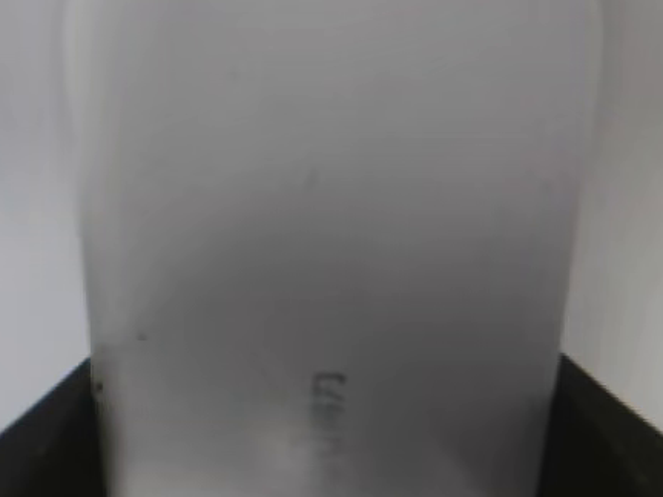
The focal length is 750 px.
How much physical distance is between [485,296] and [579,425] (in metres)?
0.02

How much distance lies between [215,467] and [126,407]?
15 millimetres

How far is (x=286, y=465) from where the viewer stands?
104 millimetres

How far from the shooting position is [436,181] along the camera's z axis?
9.3cm

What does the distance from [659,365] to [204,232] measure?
13.9 centimetres

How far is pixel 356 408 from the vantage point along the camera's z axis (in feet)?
0.33

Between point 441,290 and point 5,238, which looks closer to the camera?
point 441,290

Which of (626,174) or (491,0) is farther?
(626,174)

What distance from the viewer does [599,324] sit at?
18.4 centimetres

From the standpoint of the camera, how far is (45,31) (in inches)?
6.10

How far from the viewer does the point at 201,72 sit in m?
0.09

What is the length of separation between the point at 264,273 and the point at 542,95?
1.60 inches

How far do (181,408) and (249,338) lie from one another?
1.4 centimetres

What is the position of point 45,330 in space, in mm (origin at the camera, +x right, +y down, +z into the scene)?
(-66, 19, 174)

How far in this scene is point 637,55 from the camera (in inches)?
6.50

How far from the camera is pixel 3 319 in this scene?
17.3 centimetres

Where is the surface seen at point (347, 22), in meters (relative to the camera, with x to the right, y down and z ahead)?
(0.002, -0.026, 0.086)

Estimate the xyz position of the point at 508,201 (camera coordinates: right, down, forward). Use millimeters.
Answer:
(22, -6, 95)

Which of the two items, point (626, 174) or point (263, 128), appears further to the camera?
point (626, 174)

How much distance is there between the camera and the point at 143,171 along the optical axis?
0.09 metres

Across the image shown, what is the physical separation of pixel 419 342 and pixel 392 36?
0.128 ft
